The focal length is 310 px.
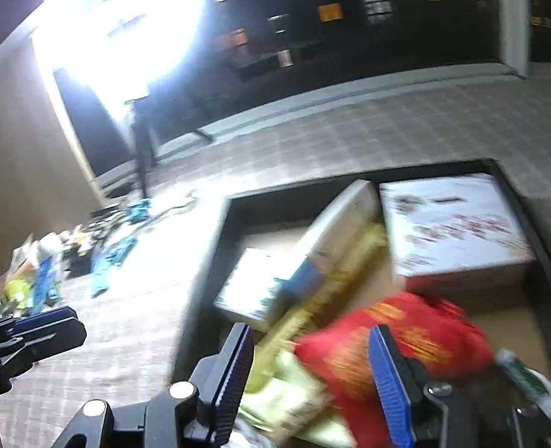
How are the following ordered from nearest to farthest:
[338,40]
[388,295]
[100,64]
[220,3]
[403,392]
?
[403,392] → [388,295] → [100,64] → [220,3] → [338,40]

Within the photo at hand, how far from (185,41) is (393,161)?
334 mm

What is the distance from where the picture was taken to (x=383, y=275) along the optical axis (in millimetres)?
271

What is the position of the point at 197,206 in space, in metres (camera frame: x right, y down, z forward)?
(-0.118, -0.027, 0.458)

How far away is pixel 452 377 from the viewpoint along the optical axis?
0.150m

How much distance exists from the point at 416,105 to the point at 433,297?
409 millimetres

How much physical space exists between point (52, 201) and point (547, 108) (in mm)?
1007

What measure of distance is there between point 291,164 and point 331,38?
0.972ft

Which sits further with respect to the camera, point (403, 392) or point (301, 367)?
point (301, 367)

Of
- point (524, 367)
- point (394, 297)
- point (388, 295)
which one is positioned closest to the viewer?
point (524, 367)

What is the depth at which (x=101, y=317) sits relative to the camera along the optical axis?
35.9 centimetres

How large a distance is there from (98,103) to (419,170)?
0.604m

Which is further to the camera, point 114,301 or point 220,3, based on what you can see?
point 220,3

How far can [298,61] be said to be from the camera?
55.7cm

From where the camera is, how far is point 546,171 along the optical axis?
11.57 inches

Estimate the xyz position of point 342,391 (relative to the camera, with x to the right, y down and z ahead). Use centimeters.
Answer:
(4.0, 10.5, 17.2)

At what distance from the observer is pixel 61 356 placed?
33.2 centimetres

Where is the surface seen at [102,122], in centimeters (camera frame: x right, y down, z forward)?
(-38.0, -22.5, 57.6)

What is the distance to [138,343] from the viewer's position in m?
0.309

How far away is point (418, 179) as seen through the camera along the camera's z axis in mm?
301

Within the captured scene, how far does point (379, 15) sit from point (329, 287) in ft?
1.795

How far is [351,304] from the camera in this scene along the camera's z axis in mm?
261

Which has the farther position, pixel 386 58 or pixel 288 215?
pixel 386 58
